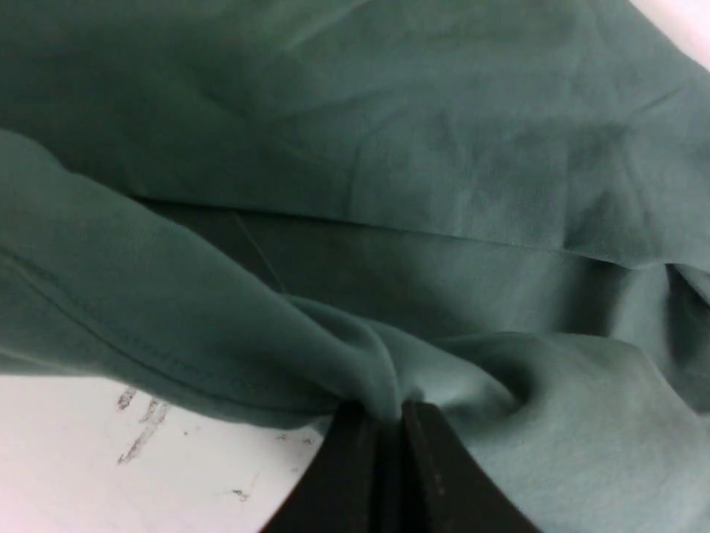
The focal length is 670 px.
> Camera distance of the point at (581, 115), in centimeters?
~24.9 cm
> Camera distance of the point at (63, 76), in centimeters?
~21.8 cm
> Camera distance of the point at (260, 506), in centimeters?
~26.9 cm
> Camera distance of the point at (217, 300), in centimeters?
~12.4 cm
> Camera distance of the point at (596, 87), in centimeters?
~25.2 cm
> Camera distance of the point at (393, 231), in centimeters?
~23.5 cm
